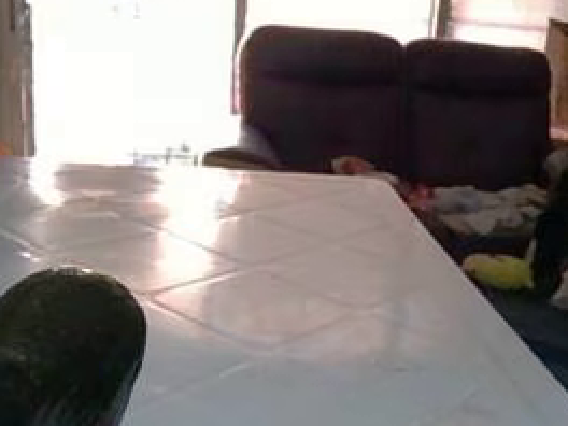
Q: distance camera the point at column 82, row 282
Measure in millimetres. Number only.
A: 96
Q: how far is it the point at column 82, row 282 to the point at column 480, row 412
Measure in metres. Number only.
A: 0.360
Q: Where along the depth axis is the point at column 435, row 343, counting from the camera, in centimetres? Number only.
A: 51.9
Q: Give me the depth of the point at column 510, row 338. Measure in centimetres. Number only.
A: 54.0
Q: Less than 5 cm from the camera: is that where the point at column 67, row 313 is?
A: no
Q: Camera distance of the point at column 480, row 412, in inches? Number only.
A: 16.7
